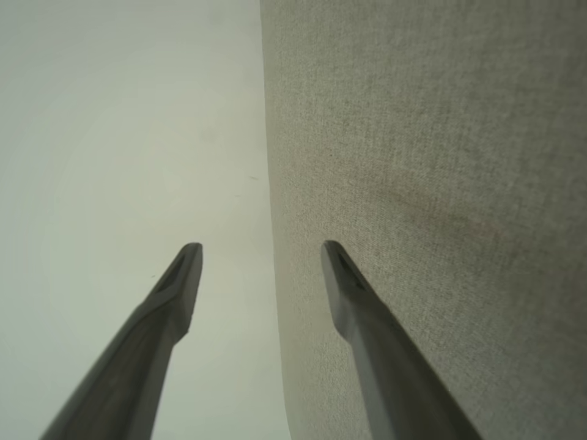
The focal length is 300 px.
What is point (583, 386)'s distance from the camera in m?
0.085

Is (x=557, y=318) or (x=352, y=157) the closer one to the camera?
(x=557, y=318)

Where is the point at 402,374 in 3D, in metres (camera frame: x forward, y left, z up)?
(0.063, -0.022, -0.032)

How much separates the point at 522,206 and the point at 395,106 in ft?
0.205

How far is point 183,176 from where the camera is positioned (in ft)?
1.784

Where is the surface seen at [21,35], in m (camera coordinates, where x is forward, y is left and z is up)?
(0.380, 0.384, 0.262)

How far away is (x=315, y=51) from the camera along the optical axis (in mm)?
184

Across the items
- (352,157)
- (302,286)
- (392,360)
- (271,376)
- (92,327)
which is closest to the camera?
(392,360)

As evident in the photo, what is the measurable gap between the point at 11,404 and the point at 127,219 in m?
0.530

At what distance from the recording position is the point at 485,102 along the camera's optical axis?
0.312 feet

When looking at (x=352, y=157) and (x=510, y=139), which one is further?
(x=352, y=157)

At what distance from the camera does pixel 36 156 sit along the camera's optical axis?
44.9cm

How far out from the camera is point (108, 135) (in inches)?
18.62

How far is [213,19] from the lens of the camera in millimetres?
450

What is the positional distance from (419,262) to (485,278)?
29mm

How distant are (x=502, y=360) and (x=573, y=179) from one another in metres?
0.064

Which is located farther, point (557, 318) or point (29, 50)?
point (29, 50)

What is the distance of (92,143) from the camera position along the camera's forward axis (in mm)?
469

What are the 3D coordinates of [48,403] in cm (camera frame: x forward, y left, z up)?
(64.2, 57.1, -43.1)

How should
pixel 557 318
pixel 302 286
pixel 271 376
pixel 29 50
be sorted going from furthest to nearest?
pixel 271 376, pixel 29 50, pixel 302 286, pixel 557 318

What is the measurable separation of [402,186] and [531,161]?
2.01 inches

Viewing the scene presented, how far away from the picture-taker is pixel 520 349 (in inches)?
3.92

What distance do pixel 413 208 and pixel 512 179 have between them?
4.1cm
